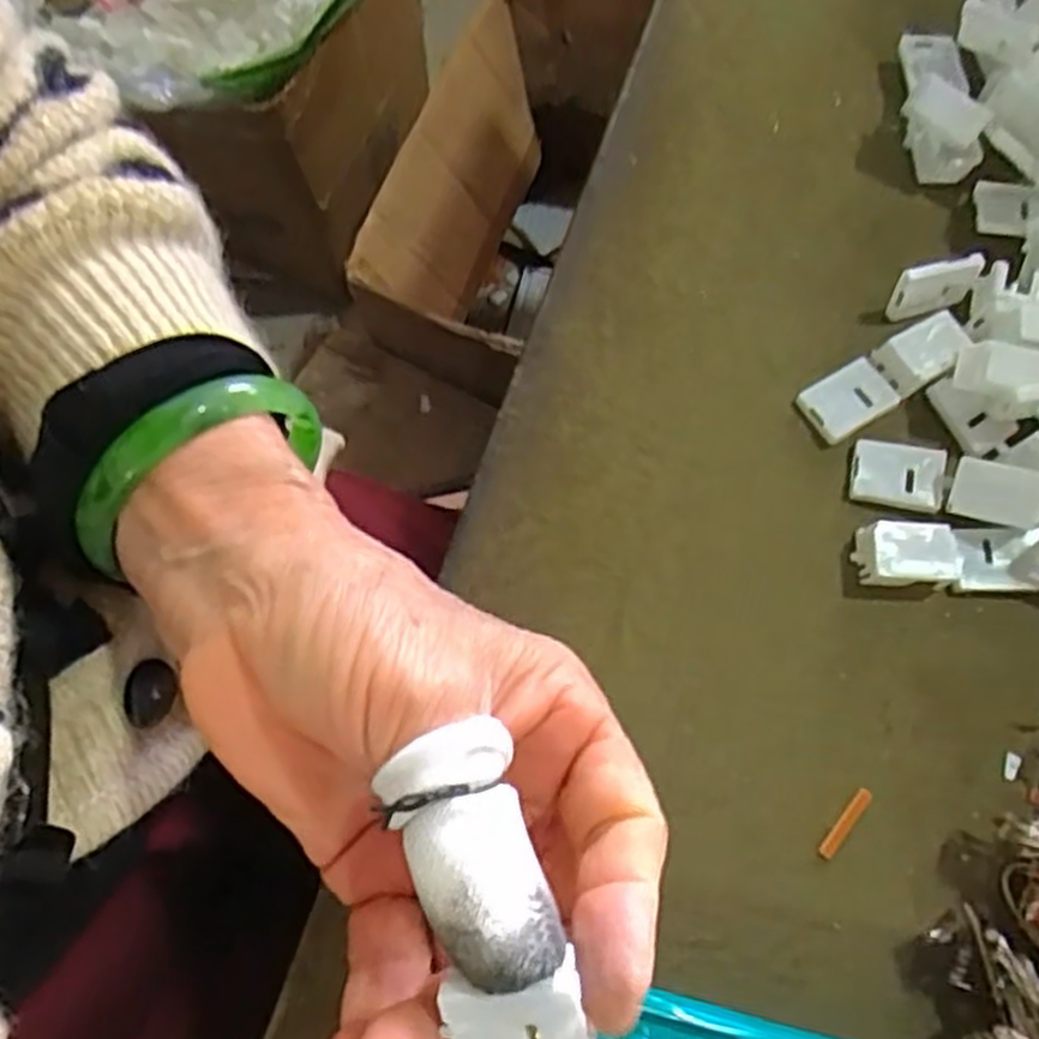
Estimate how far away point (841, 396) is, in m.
0.279
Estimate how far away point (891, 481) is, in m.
0.271
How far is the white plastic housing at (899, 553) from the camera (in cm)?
26.5
